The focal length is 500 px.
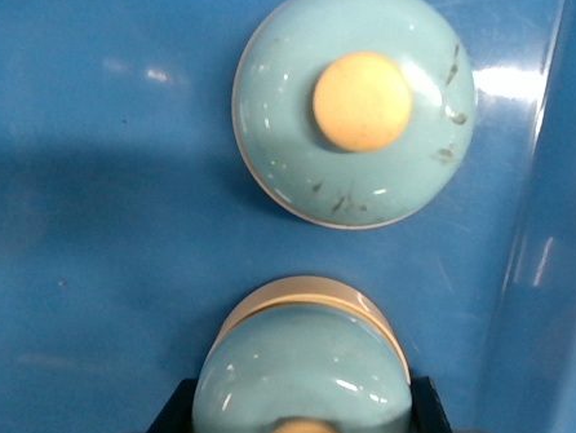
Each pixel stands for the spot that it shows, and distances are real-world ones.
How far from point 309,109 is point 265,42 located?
21mm

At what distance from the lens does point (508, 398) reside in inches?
5.52

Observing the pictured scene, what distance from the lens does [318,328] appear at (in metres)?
0.13

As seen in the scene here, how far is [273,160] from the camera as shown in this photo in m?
0.11

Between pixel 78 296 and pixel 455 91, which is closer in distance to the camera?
pixel 455 91

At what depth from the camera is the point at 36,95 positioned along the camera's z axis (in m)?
0.15

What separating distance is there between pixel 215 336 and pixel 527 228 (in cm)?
10.0

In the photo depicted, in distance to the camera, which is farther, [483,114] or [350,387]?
[483,114]

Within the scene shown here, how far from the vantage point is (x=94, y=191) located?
0.500ft

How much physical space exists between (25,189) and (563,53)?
160 millimetres

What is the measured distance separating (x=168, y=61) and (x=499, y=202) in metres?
0.10

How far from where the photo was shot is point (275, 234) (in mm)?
151

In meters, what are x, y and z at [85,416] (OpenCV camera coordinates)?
(-0.064, 0.064, 0.165)

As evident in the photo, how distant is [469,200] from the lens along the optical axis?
0.14 metres

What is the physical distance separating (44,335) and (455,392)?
0.426 ft

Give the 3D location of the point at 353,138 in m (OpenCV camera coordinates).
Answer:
(0.013, -0.016, 0.101)

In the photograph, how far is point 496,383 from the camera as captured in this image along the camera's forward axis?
0.15m

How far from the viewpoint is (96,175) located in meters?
0.15

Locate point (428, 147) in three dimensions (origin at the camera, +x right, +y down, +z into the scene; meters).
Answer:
(0.031, -0.015, 0.107)

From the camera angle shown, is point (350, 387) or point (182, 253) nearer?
point (350, 387)
